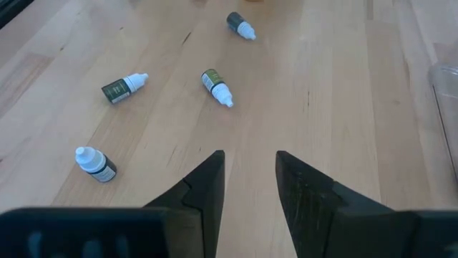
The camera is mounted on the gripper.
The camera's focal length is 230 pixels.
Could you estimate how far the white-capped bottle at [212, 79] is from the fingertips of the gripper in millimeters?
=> 156 mm
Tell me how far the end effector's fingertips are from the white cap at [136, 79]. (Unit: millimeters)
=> 186 mm
